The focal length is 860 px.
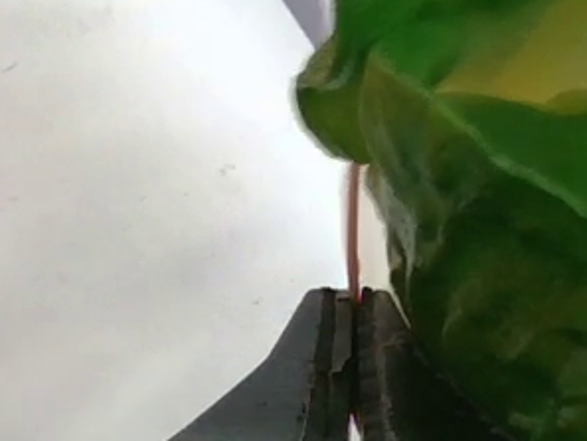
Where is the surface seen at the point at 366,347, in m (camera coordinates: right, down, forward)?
(0.010, 0.017, 0.112)

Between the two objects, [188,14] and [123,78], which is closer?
[123,78]

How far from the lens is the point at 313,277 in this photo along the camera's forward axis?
514mm

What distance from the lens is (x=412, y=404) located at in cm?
9.1

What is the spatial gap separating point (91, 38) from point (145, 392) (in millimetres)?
217

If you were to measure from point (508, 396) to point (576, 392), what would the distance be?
1.0 cm

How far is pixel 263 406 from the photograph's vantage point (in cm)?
9.2

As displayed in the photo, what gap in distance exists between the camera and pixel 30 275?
38.4cm

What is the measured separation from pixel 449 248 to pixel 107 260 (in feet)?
1.10

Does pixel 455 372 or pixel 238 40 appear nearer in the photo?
pixel 455 372

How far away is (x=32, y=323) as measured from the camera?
1.220ft

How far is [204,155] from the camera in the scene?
20.01 inches

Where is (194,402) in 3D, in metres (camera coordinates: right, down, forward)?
(-0.045, 0.085, 0.404)

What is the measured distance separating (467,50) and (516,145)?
1.4 centimetres

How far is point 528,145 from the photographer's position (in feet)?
0.29

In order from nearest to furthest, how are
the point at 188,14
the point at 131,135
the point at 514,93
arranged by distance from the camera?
the point at 514,93 → the point at 131,135 → the point at 188,14

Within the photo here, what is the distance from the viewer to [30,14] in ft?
1.55

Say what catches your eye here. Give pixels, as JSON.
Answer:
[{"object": "thin pink zipper", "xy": [354, 226]}]
